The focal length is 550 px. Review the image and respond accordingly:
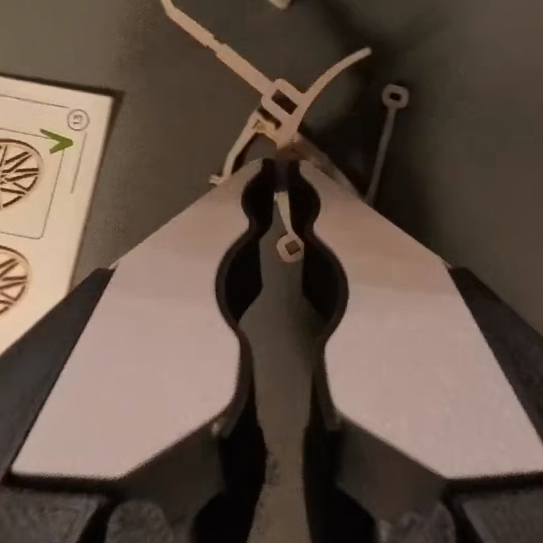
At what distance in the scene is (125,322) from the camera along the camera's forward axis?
8.7 cm

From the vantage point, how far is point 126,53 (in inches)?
6.42

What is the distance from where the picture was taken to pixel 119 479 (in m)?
0.067

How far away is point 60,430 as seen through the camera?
72mm

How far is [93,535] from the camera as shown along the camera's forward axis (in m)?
0.063

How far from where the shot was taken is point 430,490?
2.60 inches

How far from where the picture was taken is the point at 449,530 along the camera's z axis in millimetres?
61

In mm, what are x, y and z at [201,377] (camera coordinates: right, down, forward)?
(-9, 14, 78)

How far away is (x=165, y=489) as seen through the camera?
0.225 ft

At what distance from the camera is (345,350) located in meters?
0.082
